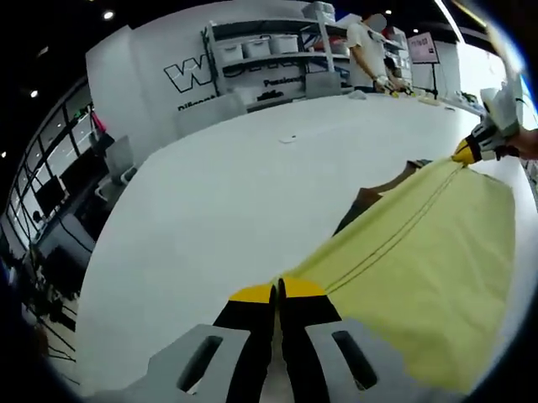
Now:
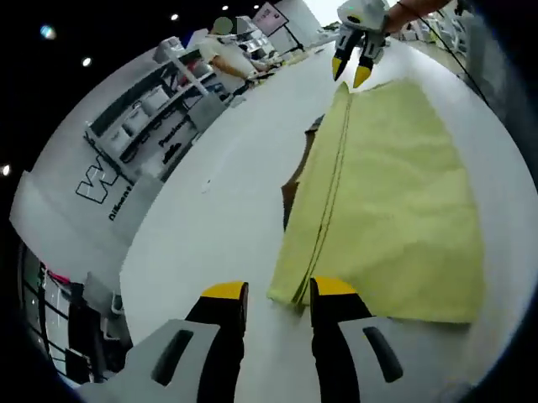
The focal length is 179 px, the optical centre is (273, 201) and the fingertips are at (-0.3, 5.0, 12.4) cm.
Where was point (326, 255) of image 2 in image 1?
[359, 285]
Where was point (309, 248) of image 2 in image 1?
[348, 265]
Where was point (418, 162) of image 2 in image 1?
[481, 266]
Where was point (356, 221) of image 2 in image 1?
[408, 273]
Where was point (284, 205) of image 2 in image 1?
[353, 205]
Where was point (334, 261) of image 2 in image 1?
[364, 298]
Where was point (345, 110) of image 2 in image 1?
[451, 172]
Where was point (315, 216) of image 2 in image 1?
[374, 241]
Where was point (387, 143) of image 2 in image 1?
[469, 228]
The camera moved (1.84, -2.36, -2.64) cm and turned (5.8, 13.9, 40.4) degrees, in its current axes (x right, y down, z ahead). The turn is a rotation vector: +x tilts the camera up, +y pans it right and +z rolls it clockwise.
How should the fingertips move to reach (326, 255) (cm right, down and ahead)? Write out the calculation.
Match in image 1: (359, 285)
Lens distortion: too large to triangulate
Estimated depth ~ 13.9 cm
Right of the camera ~ 4.4 cm
Down from the camera ~ 4.5 cm
From the fingertips = (right, down, depth) - fingertips = (4.4, 4.5, 13.9) - (-0.3, 5.0, 12.4) = (4.7, -0.5, 1.5) cm
Between the fingers? maybe
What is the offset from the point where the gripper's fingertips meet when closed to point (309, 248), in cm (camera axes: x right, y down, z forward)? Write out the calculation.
Match in image 1: (348, 265)
Lens distortion: too large to triangulate
Estimated depth ~ 15.2 cm
Right of the camera ~ 3.2 cm
Down from the camera ~ 4.1 cm
From the fingertips = (right, down, depth) - fingertips = (3.2, 4.1, 15.2) - (-0.3, 5.0, 12.4) = (3.5, -0.9, 2.8) cm
Between the fingers? no
